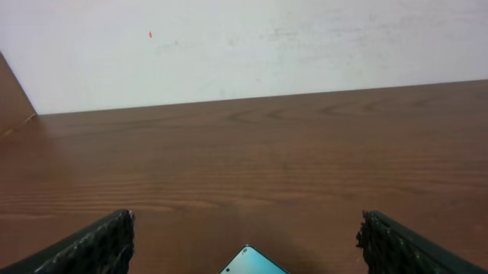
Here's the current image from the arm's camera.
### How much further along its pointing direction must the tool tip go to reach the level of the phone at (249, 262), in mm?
around 95 mm

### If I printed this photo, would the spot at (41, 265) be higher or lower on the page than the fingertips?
lower

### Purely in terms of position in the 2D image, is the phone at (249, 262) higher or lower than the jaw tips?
lower

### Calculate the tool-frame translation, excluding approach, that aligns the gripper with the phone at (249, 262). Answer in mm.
right 4 mm, then down 149 mm

